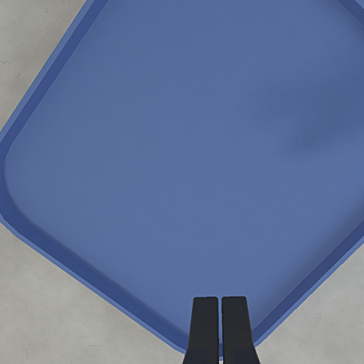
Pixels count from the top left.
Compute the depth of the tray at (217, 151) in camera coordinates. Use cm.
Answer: 24.9 cm.
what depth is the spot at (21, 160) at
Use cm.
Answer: 27.1 cm.
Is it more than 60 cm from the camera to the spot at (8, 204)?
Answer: No.
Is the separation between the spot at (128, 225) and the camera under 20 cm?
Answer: No.
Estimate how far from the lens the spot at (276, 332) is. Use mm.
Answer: 283 mm.
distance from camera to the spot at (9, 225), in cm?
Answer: 26.8 cm.
